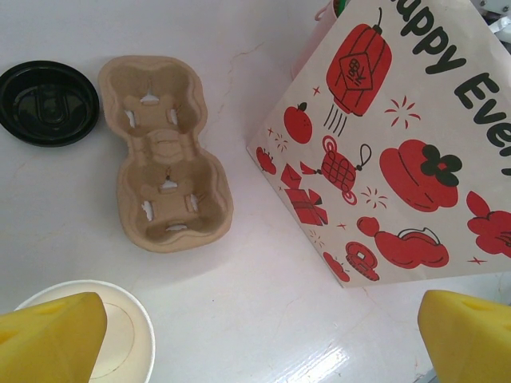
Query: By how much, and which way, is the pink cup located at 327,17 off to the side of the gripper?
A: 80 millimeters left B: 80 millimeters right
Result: B
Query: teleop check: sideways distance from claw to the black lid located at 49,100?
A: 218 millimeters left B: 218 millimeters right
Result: A
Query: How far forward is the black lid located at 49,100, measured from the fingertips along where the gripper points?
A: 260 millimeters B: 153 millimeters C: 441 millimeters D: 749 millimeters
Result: A
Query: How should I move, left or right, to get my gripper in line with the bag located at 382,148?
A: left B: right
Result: B
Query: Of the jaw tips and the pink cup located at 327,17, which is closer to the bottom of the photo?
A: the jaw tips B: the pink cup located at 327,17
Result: A
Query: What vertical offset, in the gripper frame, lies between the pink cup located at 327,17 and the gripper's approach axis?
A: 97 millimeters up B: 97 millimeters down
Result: A
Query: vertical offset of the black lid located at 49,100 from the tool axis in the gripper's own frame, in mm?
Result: 18 millimeters up.
